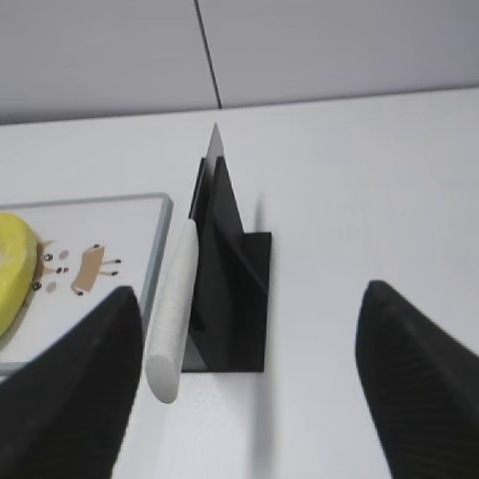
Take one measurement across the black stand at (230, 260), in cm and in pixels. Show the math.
Real size ~ 17.3 cm
Edges: (230, 180), (230, 371)
Size in pixels = 371 - 180 = 191 px
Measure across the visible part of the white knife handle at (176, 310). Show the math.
Real size ~ 2.1 cm
Edges: (157, 308), (190, 313)
Size in pixels = sqrt((190 - 157)**2 + (313 - 308)**2) = 33 px
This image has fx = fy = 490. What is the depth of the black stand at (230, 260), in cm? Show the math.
Distance from the camera = focal length * real size / size in pixels = 490 * 17.3 / 191 = 44.4 cm
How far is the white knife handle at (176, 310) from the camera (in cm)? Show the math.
Distance from the camera = focal length * real size / size in pixels = 490 * 2.1 / 33 = 31.2 cm
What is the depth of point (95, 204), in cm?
58.7
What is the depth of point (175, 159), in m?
0.628
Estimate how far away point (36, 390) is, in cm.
7.6
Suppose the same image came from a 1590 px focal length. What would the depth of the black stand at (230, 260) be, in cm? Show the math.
Distance from the camera = focal length * real size / size in pixels = 1590 * 17.3 / 191 = 144.0 cm
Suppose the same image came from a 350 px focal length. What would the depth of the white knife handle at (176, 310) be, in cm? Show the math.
Distance from the camera = focal length * real size / size in pixels = 350 * 2.1 / 33 = 22.3 cm
